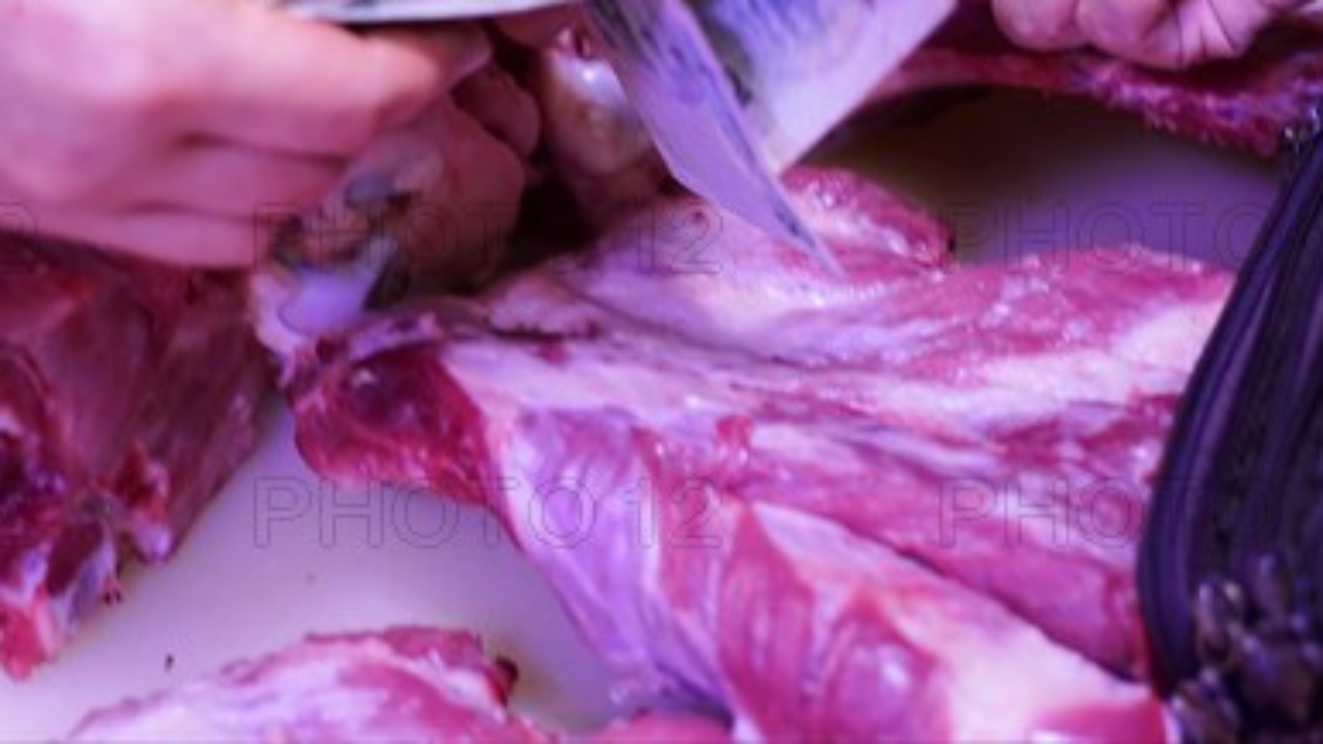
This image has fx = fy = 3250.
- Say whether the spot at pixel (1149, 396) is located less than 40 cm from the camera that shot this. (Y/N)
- N
